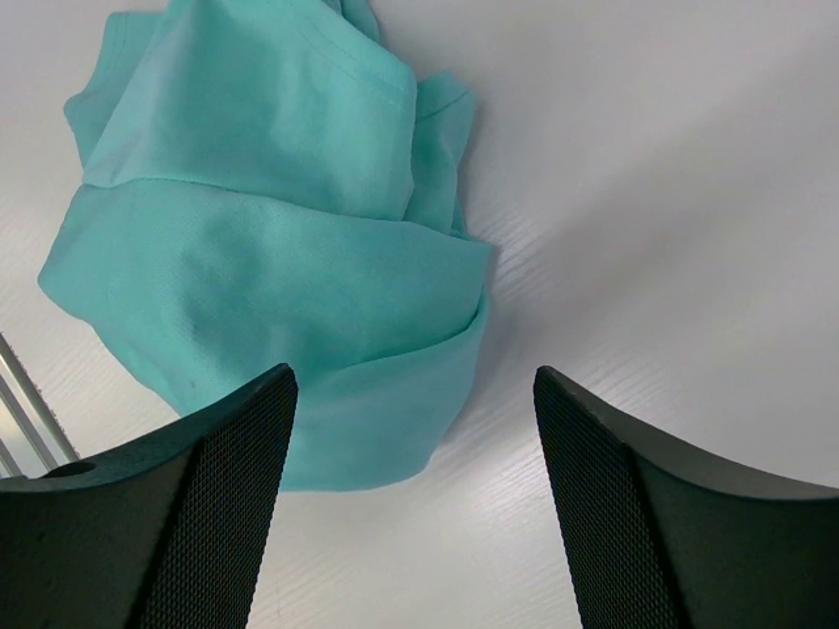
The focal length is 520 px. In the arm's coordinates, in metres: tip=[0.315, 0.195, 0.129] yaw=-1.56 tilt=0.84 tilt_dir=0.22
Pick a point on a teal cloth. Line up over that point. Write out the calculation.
Teal cloth: at (264, 216)
Going straight down, the gripper lands at: (446, 350)
Gap right in the picture ≈ -0.059 m
Gap up in the picture ≈ 0.050 m
Picture right, in the arm's axes = (cos(yaw), sin(yaw)) = (cos(-1.56), sin(-1.56)) = (0.011, -1.000)
Picture up, in the arm's axes = (-sin(yaw), cos(yaw)) = (1.000, 0.011)
Move = gap right · picture right + gap up · picture up = -0.059 · (0.011, -1.000) + 0.050 · (1.000, 0.011) = (0.049, 0.060) m
Goal = tip + move = (0.315, 0.195) + (0.049, 0.060) = (0.364, 0.255) m
Length of the move = √(0.049² + 0.060²) = 0.077 m
Already lined up (within 0.02 m)? 0.077 ≥ 0.02, so no
